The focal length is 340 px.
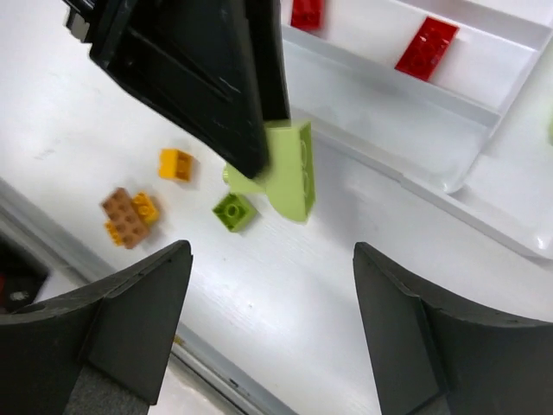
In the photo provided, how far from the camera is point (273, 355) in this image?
1.119 feet

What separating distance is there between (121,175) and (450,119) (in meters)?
0.37

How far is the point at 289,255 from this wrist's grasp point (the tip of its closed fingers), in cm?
20.0

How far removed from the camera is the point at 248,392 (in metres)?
0.34

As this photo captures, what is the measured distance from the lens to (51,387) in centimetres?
6.5

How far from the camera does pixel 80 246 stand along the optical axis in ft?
1.37

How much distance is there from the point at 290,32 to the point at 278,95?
21.7 centimetres

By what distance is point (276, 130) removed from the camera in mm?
154

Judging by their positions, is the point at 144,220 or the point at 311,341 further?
the point at 144,220

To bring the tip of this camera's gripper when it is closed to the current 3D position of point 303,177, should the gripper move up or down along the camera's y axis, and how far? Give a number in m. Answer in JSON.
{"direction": "up", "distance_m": 0.032}

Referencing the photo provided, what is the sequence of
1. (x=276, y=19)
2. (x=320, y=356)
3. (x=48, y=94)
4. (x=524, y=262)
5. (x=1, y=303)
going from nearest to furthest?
(x=276, y=19)
(x=524, y=262)
(x=320, y=356)
(x=1, y=303)
(x=48, y=94)

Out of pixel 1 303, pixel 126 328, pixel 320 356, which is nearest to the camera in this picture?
pixel 126 328

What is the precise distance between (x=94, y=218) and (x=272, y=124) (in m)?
0.34

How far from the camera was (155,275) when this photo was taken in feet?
0.36

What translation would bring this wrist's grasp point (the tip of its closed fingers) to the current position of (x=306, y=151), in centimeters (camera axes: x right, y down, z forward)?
(1.6, -4.5, 1.4)

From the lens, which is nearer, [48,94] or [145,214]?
[145,214]

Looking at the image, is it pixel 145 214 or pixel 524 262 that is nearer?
pixel 524 262

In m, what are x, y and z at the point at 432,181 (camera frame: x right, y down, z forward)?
(0.137, -0.021, 0.313)

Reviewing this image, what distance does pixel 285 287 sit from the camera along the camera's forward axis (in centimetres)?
34.4

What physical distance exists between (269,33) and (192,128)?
0.06 metres

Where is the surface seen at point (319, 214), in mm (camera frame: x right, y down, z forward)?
(35, 10, 341)

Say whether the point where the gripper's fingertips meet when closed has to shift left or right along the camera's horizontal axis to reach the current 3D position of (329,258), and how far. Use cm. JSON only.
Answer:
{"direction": "right", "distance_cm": 5.1}

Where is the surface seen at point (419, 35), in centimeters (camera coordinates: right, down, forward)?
(12.3, -15.4, 30.5)

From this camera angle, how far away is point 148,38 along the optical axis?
133mm

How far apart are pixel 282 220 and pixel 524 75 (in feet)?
0.84

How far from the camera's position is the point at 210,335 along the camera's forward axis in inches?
14.22

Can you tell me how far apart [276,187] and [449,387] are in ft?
0.37
